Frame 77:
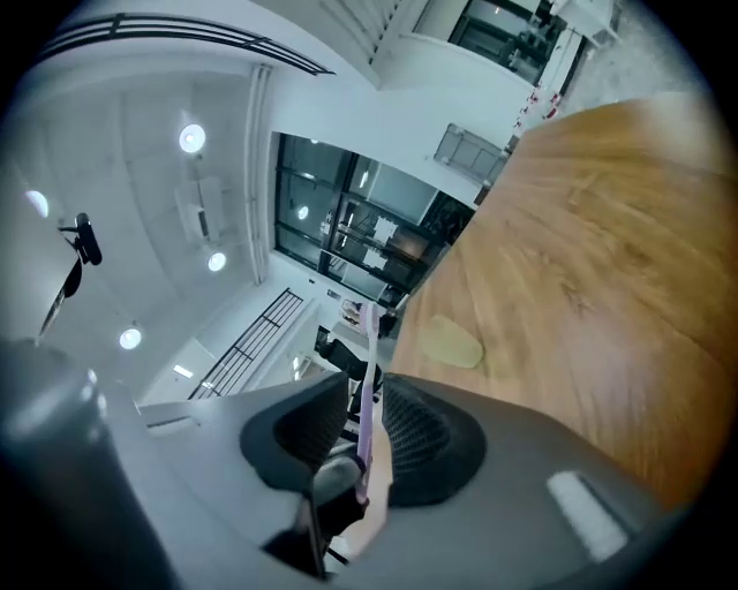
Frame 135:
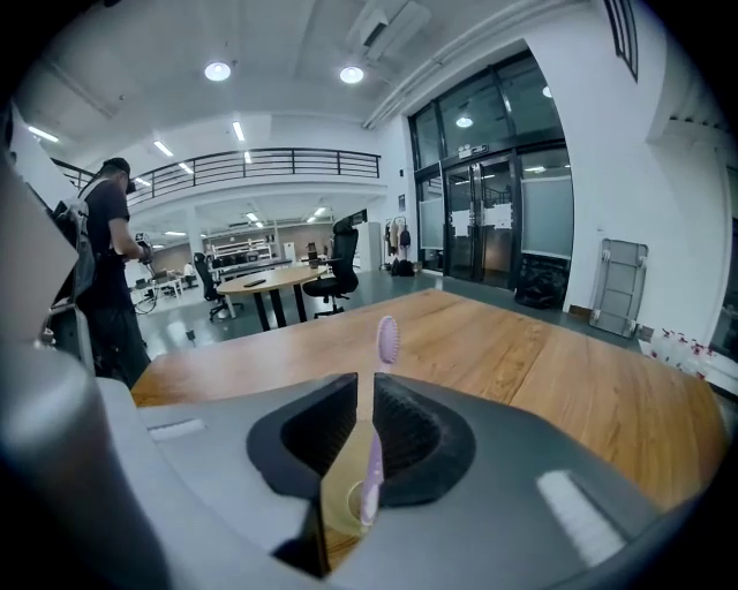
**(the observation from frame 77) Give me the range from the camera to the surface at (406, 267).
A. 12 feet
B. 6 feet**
A.

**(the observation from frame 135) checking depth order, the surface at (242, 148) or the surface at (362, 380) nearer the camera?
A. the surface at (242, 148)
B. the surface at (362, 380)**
B.

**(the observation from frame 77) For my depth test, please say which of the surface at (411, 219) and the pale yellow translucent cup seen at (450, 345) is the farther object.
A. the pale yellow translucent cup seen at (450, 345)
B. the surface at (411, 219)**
B.

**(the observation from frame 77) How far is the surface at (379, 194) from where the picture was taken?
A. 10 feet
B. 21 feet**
A.

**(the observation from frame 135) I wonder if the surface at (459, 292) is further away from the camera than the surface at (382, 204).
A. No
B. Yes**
A.

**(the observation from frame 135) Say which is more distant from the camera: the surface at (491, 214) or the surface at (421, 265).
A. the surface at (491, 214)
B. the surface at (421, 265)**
B.

